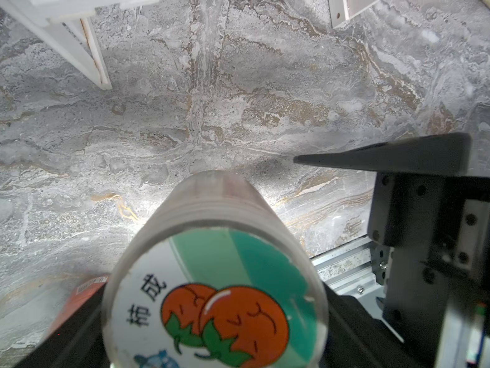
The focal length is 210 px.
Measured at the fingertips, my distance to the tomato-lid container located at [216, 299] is 37 millimetres.
